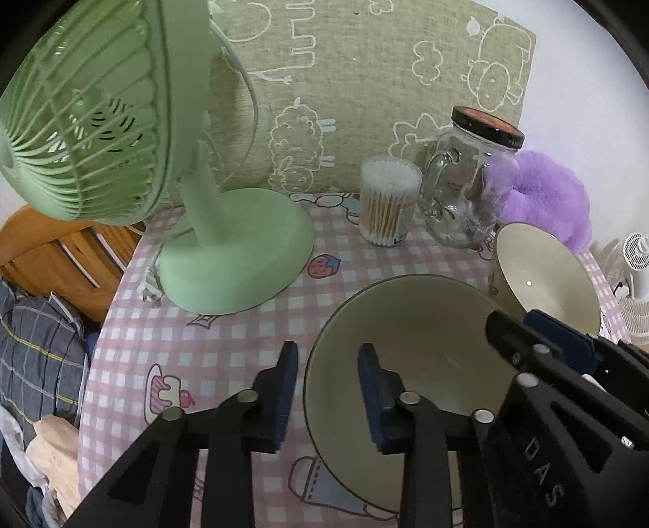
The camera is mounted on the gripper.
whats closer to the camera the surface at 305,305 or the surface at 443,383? The surface at 443,383.
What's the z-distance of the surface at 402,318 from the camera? About 13.9 centimeters.
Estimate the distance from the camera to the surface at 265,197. About 27.6 centimeters.
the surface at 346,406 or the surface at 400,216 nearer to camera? The surface at 346,406.
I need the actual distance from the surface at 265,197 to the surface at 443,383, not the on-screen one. About 25.2 centimeters.
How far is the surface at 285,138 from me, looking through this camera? About 26.6 centimeters.
